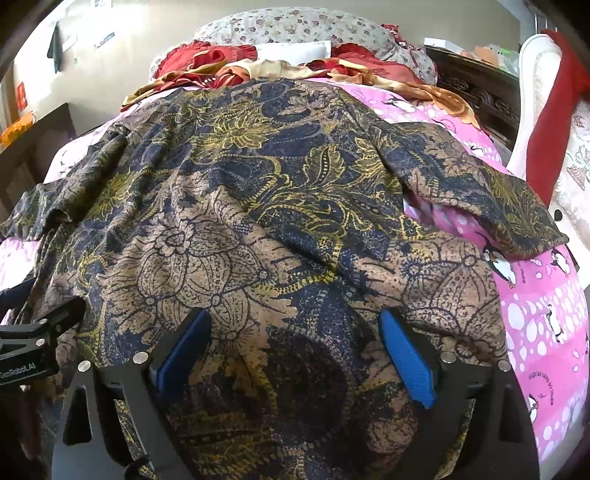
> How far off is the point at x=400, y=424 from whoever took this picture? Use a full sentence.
The z-distance from the camera to the point at x=400, y=424 is 68 millimeters.
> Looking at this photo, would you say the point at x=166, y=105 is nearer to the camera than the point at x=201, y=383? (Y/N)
N.
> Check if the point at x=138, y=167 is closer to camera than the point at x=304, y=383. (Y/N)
N.
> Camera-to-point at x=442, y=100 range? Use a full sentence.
The estimated depth of the point at x=442, y=100 from the camera is 364 millimeters.
